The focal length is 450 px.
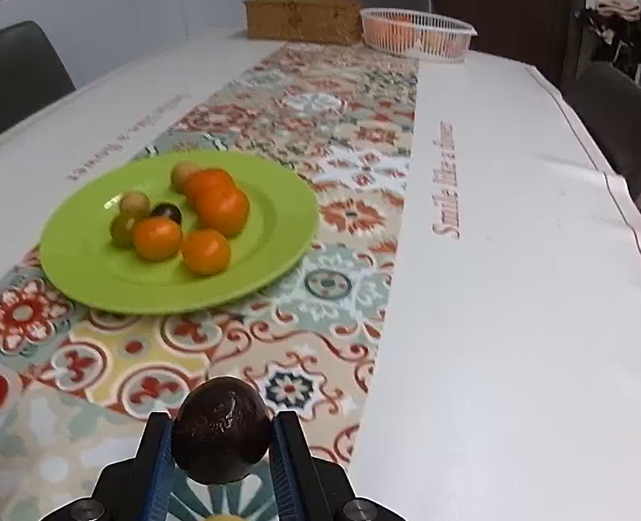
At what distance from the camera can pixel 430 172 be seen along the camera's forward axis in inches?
18.06

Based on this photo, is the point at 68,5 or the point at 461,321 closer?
the point at 461,321

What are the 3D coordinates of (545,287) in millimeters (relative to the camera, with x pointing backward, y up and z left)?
(-331, -17, -181)

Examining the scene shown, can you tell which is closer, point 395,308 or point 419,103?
point 395,308

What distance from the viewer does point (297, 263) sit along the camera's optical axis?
1.086 feet

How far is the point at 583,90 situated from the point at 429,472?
2.599 feet

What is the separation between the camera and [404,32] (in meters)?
0.853

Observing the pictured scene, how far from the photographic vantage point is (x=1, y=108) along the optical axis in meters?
0.895

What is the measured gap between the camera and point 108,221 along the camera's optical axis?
0.353 metres

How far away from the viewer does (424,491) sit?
0.662 ft

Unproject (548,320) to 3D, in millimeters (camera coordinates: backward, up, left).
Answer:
(-302, -39, -170)

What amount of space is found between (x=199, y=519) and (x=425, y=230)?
0.923 ft

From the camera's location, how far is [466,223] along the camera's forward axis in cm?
39.0

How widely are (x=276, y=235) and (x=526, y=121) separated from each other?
50.8 cm

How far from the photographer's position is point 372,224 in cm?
37.7

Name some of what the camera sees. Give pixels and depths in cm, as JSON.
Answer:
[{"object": "dark fruit", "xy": [221, 438], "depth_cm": 10.3}]

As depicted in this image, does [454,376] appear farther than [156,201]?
No

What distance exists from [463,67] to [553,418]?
2.684 feet
